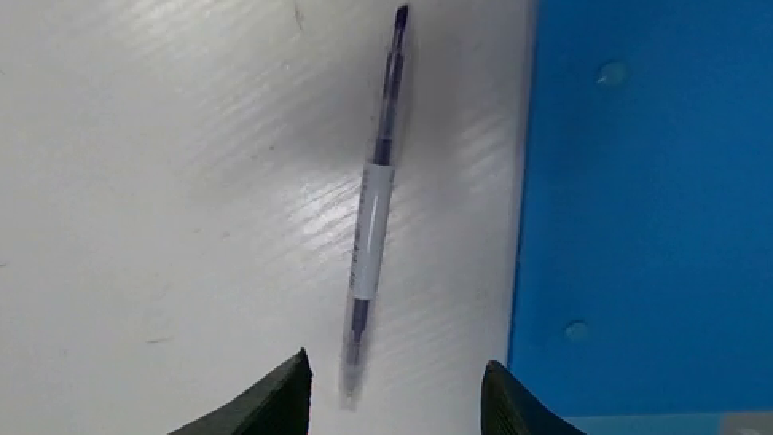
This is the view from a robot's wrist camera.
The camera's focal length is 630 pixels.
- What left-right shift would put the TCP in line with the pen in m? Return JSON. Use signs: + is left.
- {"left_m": 0.009}
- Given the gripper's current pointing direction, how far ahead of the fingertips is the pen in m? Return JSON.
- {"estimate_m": 0.076}
